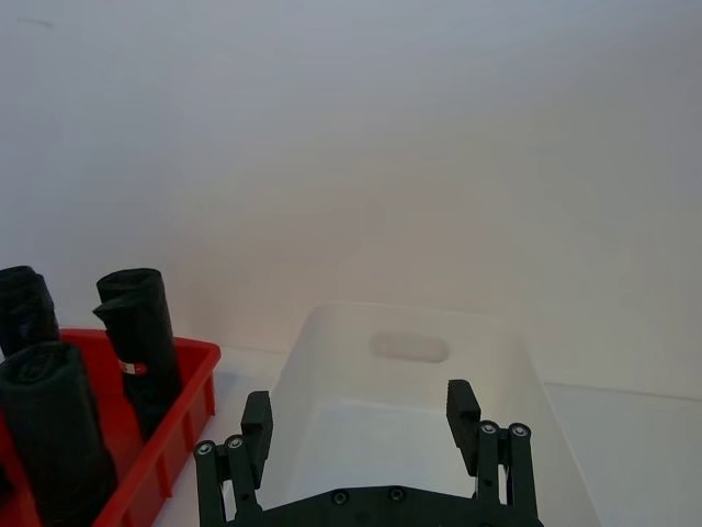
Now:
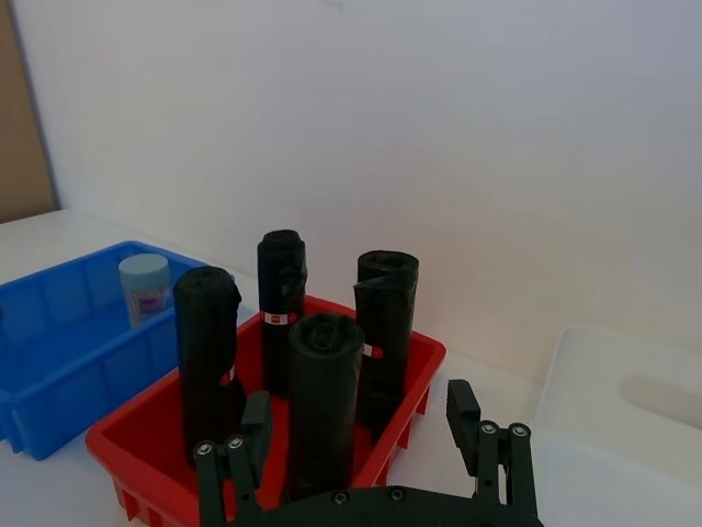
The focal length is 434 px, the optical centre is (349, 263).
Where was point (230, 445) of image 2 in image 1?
on the gripper
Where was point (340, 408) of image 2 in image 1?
[68, 434]
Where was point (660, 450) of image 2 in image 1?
[407, 388]
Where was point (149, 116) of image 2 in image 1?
out of view
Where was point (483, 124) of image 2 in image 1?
[218, 136]
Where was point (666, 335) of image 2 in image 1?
[402, 295]
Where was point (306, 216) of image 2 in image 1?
[69, 246]
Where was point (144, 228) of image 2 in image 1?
out of view
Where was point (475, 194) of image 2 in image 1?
[228, 201]
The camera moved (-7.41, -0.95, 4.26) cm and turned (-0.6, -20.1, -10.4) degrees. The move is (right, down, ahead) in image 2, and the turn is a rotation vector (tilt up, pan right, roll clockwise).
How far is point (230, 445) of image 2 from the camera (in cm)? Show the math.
In image 1: it moves with the camera, so can't triangulate
Depth ~ 14.0 cm
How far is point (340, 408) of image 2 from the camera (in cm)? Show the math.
In image 1: (68, 434)
Lens distortion: small
Corrected for the turn = (68, 434) rotated by (0.6, 20.1, 10.4) degrees = (230, 371)
Shift in x = 230 - 340 = -110 px
Pixels from centre = 230 - 349 = -119 px
Depth = (focal length * move right - pixels from centre * move ahead) / shift = (434 * (-7.41) - (-119) * 4.26) / (-110) = (-3215.94 - (-506.94)) / (-110) = -2709 / (-110) = 24.6 cm
